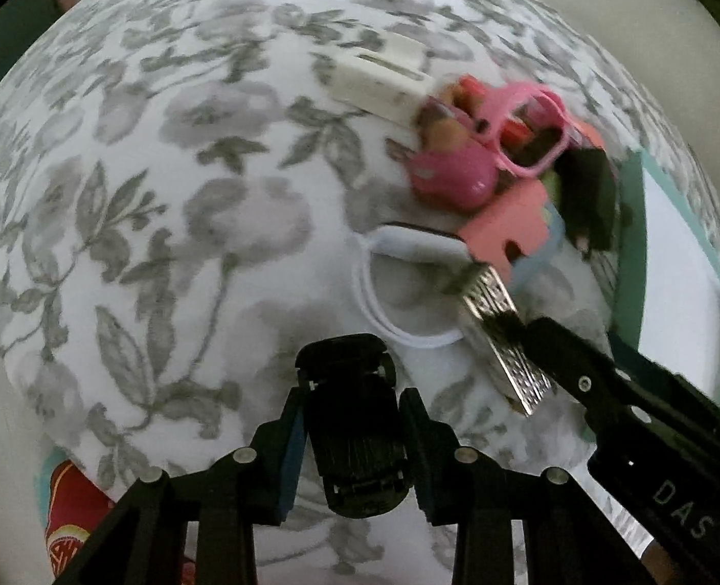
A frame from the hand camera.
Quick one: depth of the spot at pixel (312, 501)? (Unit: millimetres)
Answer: 122
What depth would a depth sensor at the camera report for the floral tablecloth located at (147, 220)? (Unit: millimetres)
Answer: 135
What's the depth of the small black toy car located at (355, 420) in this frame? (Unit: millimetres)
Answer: 99
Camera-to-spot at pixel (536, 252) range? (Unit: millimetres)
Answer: 140
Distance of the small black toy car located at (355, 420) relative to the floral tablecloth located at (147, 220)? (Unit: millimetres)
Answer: 141
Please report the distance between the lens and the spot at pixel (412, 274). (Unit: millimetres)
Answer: 147
